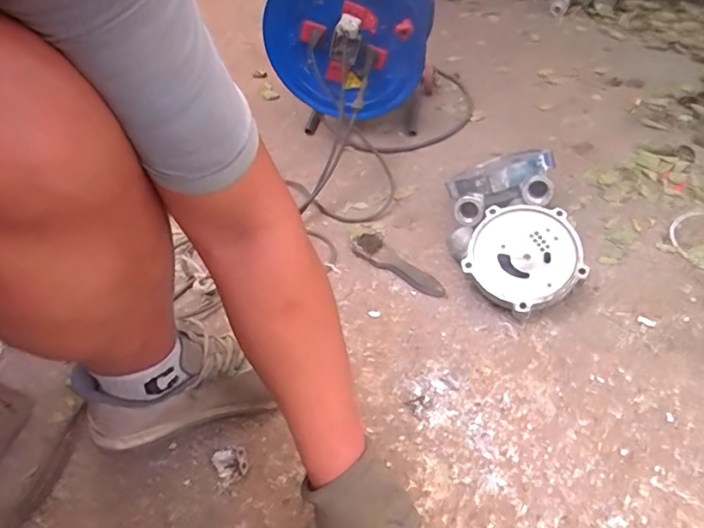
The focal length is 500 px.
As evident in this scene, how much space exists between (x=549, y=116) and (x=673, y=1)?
25.13 inches

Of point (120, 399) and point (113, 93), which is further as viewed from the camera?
point (120, 399)

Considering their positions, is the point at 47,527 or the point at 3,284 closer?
the point at 3,284

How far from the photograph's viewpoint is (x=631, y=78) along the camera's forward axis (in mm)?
1115

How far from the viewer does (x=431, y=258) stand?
852mm

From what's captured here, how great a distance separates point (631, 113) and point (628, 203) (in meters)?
0.30

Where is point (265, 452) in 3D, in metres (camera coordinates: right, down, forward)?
(-0.109, 0.242, 0.656)

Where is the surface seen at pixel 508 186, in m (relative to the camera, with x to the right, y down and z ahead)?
(0.251, -0.125, 0.786)

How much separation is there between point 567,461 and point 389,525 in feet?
0.89

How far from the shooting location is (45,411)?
749 millimetres

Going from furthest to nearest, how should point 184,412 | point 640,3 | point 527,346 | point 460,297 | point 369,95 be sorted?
point 640,3 > point 369,95 > point 460,297 > point 527,346 > point 184,412

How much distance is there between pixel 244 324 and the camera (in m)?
0.43

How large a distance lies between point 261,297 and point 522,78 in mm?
1100

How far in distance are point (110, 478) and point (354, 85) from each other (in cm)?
80.4

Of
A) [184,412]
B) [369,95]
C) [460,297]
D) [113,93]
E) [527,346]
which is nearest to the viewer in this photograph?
[113,93]

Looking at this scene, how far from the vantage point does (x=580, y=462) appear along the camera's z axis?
0.58m

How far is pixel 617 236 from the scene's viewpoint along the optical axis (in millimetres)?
812

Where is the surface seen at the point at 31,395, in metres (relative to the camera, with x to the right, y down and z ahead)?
(-0.457, 0.189, 0.764)

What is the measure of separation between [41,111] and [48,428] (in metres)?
0.62

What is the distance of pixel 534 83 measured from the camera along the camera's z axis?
3.962 ft

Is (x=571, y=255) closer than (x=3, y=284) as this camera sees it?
No

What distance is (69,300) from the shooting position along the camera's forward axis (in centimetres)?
33.7

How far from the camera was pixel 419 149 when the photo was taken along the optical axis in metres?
1.05
